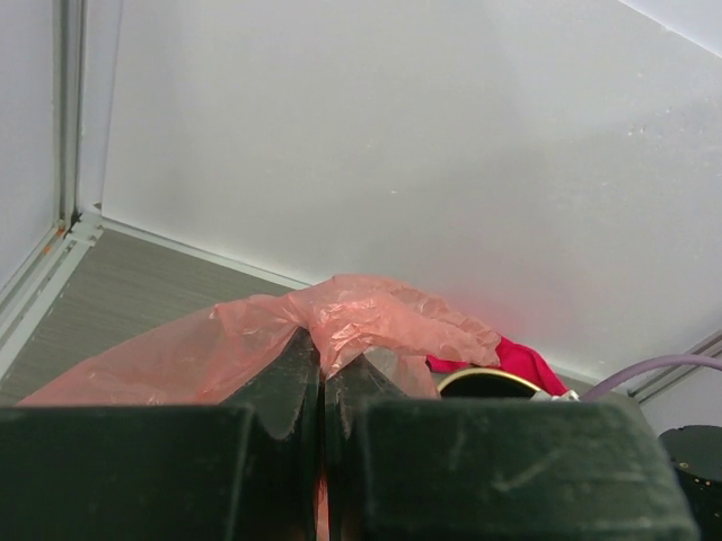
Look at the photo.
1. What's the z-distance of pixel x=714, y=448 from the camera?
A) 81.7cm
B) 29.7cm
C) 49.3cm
B)
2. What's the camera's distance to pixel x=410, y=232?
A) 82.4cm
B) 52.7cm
A)
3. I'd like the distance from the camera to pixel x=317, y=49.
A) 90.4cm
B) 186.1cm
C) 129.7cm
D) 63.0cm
D)
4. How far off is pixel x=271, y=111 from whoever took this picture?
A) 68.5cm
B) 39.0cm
A)
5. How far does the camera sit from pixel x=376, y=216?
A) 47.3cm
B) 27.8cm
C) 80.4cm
C)
